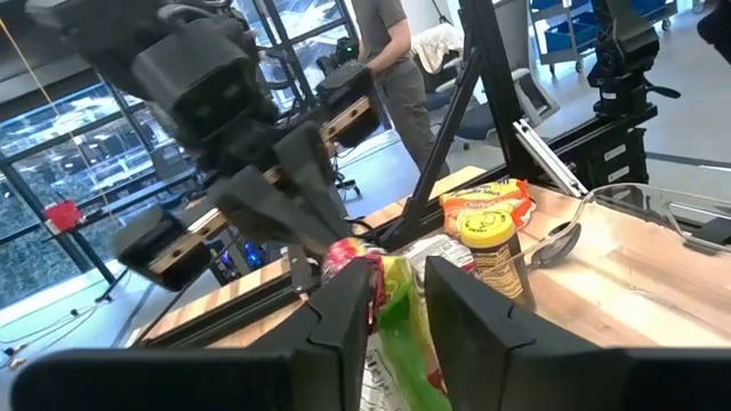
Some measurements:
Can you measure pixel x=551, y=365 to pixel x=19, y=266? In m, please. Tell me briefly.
Straight line: 5.64 metres.
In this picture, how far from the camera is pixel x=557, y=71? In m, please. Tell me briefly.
Its depth is about 4.26 metres.
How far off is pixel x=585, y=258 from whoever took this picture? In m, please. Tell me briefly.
About 0.41 metres from the camera.
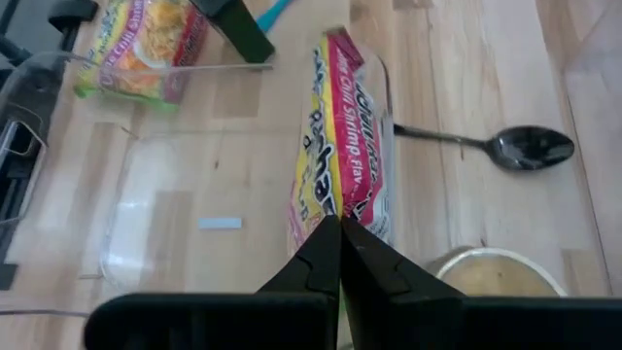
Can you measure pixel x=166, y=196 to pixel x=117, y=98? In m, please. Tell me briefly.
Straight line: 0.13 metres.
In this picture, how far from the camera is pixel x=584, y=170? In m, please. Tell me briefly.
Its depth is about 0.25 metres.
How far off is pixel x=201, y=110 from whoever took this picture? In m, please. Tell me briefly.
About 0.31 metres from the camera.
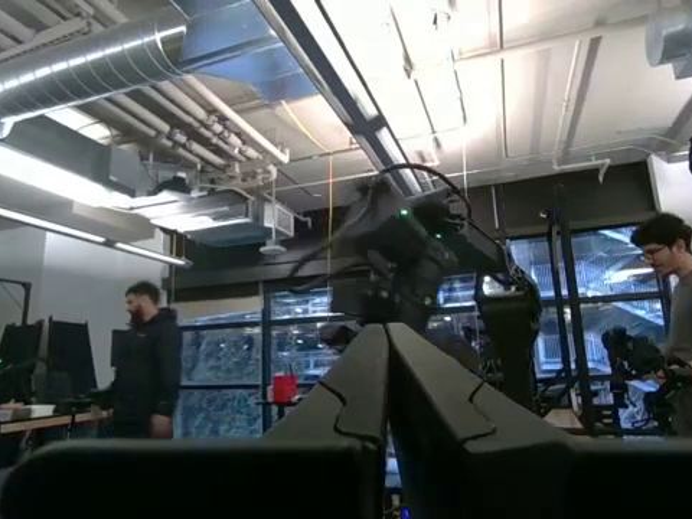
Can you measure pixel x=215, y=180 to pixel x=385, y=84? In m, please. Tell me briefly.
Straight line: 1.93 metres.
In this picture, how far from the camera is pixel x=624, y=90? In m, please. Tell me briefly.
Its depth is about 3.45 metres.
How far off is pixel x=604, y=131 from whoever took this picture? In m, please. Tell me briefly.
About 3.97 metres from the camera.
